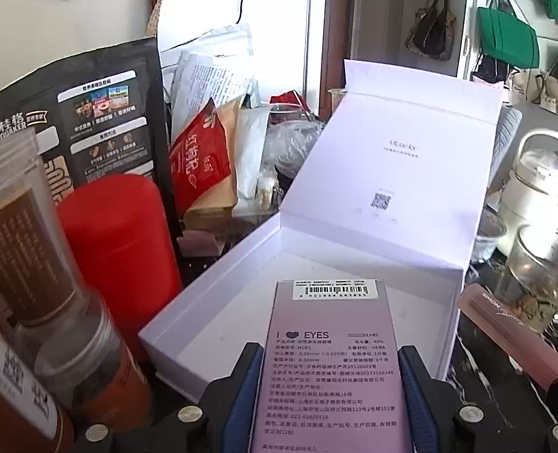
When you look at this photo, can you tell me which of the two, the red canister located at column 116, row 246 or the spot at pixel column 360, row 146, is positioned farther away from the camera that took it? The farther one is the spot at pixel column 360, row 146.
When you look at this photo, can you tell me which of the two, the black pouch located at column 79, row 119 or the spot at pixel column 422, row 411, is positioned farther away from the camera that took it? The farther one is the black pouch located at column 79, row 119.
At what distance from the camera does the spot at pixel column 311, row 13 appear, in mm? 865 mm from the camera.
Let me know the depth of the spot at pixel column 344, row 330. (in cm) 12.0 cm or so.
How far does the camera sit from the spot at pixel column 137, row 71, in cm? It's about 29.7 cm away.
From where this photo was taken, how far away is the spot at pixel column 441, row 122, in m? Around 0.383 m.
